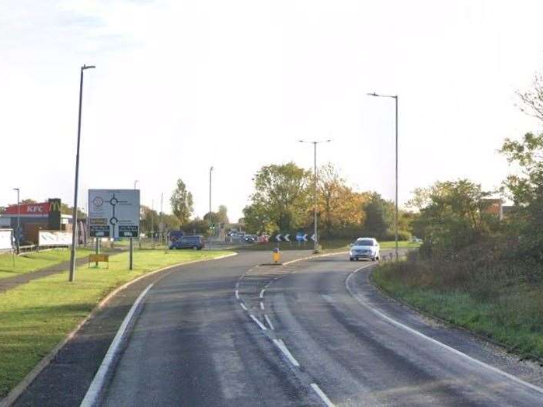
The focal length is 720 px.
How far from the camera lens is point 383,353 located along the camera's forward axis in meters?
14.1

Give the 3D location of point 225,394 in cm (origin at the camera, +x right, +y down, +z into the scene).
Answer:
(-66, 276, 1036)

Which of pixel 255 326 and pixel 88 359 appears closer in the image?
pixel 88 359

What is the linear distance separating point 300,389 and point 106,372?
11.5ft

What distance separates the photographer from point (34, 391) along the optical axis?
34.6 feet

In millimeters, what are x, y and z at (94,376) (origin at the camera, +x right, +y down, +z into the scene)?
(-2907, 2837, 11802)

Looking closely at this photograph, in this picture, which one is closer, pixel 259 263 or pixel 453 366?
pixel 453 366

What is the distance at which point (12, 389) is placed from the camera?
10.3m

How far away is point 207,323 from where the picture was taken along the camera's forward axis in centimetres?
1873

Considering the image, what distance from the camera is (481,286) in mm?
23179

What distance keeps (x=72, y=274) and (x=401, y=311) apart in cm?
1555

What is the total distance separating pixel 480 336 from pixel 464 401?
678 cm

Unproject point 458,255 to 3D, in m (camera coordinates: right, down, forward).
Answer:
(8.08, 2.23, 31.06)

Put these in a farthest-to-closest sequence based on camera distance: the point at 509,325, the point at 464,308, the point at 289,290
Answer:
the point at 289,290 → the point at 464,308 → the point at 509,325

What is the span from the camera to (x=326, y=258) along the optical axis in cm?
5635

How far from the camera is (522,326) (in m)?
16.3

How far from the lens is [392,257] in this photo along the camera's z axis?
44383 millimetres

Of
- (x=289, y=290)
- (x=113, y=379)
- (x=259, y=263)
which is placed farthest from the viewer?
(x=259, y=263)

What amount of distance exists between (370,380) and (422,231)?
2654 centimetres

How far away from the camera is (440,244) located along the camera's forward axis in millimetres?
33665

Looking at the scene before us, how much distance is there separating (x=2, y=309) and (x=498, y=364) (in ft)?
44.8

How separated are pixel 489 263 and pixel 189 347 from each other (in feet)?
53.3
